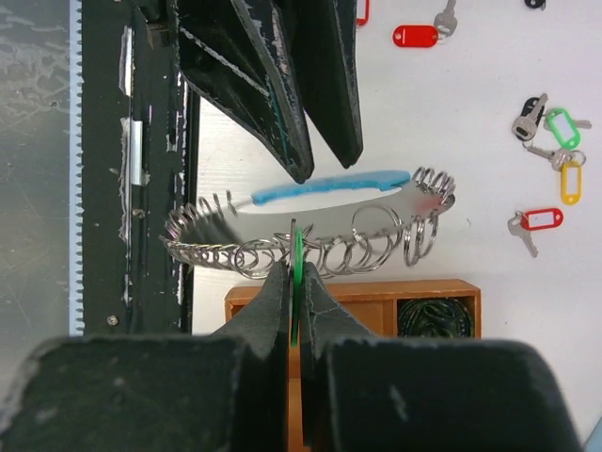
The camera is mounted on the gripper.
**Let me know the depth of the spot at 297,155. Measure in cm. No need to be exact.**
14

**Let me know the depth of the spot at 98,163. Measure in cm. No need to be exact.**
40

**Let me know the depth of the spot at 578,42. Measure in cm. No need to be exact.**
40

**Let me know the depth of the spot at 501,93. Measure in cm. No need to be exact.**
40

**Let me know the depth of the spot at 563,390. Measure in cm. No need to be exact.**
43

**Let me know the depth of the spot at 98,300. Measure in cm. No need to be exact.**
41

